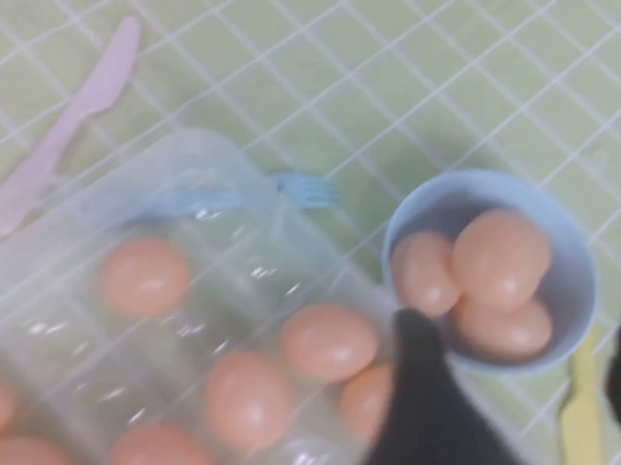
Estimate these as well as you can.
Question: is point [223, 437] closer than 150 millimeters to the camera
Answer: No.

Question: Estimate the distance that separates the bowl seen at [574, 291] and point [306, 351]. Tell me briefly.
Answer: From the bowl seen at [574, 291] to point [306, 351] it is 158 millimeters.

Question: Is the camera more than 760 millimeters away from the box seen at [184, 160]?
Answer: No.

